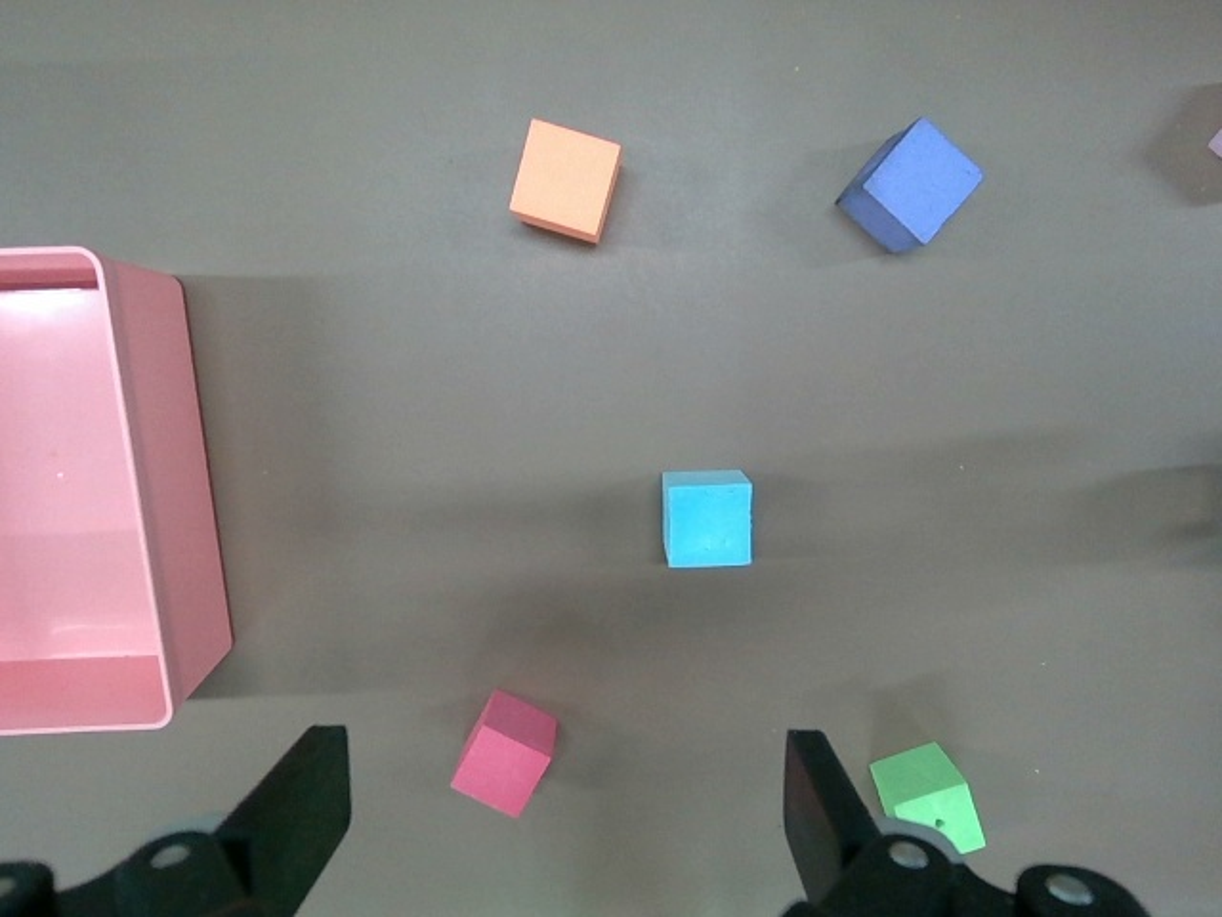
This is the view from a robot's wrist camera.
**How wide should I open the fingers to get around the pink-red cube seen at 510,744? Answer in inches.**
approximately 2.5 in

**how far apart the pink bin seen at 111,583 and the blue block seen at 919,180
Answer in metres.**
approximately 0.674 m

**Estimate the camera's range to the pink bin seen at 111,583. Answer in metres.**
approximately 0.587 m

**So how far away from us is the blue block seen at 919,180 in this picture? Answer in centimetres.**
approximately 48.4 cm

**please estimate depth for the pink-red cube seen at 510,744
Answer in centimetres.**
approximately 55.6 cm

